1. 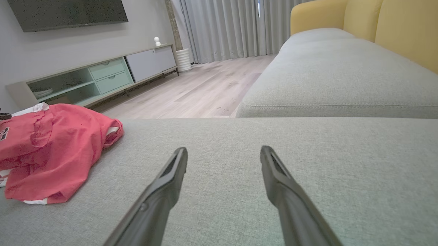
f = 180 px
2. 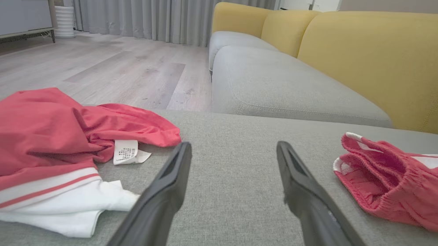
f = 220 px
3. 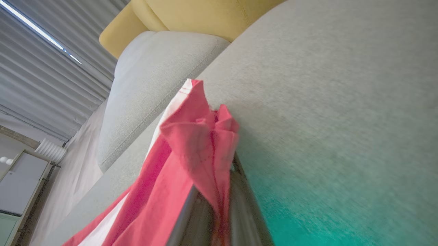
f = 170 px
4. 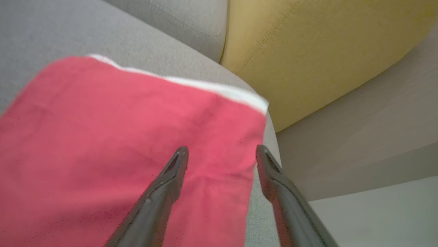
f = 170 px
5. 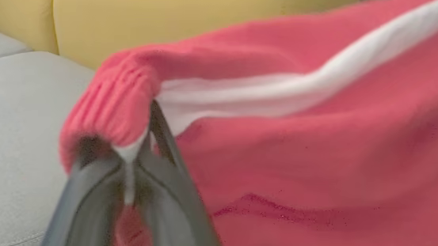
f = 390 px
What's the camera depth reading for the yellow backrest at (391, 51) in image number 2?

74.5 centimeters

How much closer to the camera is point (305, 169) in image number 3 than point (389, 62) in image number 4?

23.1 centimeters

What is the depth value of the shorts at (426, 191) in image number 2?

17.5 centimeters

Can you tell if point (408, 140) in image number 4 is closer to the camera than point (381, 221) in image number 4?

yes

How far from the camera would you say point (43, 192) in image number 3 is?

219.8 centimeters

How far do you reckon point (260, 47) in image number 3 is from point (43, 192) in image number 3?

327.5 centimeters

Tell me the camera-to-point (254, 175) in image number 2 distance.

24.8 centimeters

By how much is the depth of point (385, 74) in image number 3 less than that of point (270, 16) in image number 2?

222.4 centimeters

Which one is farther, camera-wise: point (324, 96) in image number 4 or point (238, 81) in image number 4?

point (324, 96) in image number 4

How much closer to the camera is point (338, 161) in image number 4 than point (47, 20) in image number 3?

186.0 centimeters

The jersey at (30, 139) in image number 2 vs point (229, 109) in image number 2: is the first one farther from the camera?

no

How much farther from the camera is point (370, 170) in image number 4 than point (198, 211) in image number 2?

19.0 centimeters

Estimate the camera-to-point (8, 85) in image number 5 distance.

99.7 centimeters

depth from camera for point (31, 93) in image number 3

259.7 centimeters

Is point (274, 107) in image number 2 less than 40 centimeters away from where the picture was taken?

no

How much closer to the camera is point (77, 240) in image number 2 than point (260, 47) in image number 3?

6.6 centimeters

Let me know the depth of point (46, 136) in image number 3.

291.2 centimeters

